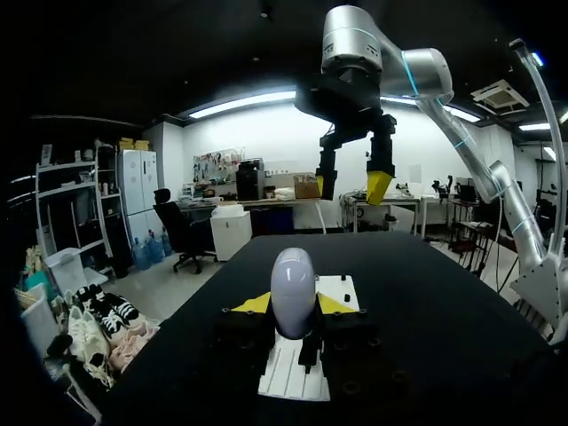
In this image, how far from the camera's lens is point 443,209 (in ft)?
9.285

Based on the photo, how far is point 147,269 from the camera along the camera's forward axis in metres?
2.061

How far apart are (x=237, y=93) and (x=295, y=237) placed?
10.124 feet

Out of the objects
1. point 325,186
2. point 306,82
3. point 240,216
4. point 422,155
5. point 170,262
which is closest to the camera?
point 306,82

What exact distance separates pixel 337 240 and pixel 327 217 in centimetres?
254.0

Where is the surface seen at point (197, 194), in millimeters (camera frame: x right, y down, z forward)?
(-1962, -568, 3293)

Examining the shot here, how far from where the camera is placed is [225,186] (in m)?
3.273

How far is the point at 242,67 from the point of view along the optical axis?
2.235 meters

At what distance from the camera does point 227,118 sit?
10.089ft

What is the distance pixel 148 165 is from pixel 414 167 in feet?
14.896

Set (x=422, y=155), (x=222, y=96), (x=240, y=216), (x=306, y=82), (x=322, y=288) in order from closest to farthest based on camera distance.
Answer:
(x=306, y=82) < (x=322, y=288) < (x=240, y=216) < (x=222, y=96) < (x=422, y=155)

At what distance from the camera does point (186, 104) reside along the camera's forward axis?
2568 mm

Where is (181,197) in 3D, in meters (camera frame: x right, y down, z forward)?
(-2.257, -0.511, 3.138)

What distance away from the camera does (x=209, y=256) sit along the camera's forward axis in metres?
2.404

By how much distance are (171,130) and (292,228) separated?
320.4 centimetres

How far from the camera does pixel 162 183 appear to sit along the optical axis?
2.787 m

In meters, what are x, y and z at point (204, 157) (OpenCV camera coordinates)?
(-1.842, -1.316, 3.243)

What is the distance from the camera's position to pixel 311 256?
560 mm

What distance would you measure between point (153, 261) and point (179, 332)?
2.864 m

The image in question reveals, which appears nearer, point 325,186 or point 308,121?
point 325,186

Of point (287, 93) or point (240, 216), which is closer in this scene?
point (240, 216)

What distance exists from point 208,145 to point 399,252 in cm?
377.6

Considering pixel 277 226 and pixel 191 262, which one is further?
pixel 277 226
